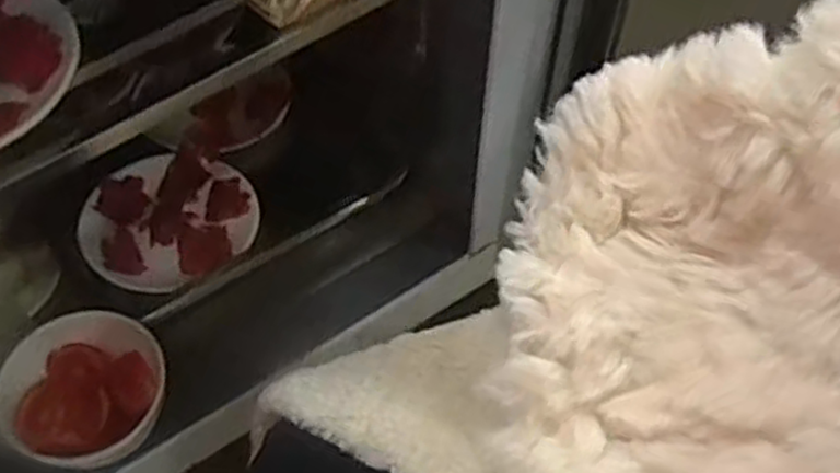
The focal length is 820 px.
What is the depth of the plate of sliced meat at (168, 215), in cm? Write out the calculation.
Edge pixels: (76, 223), (260, 223)
Real size ≈ 18.3 cm
Apparent size = 260 - 76 = 184 px
Depth = focal length × real size / apparent size = 820 × 18.3 / 184 = 81.6 cm
